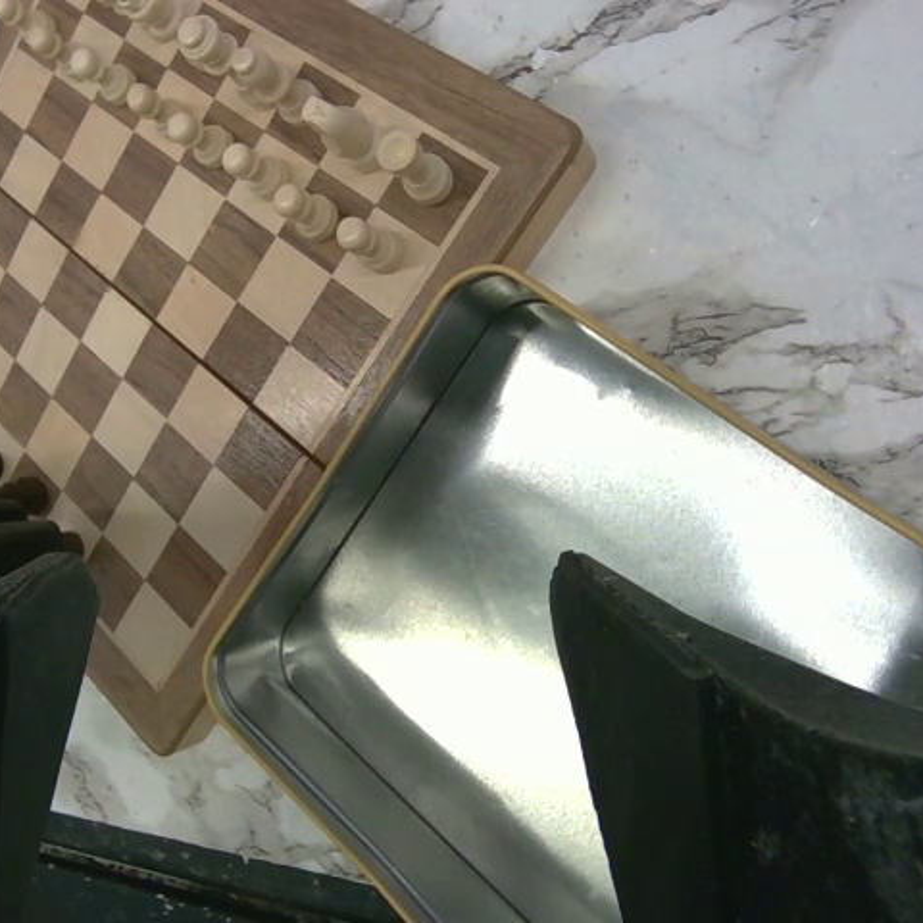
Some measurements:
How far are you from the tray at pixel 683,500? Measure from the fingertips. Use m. 0.169 m
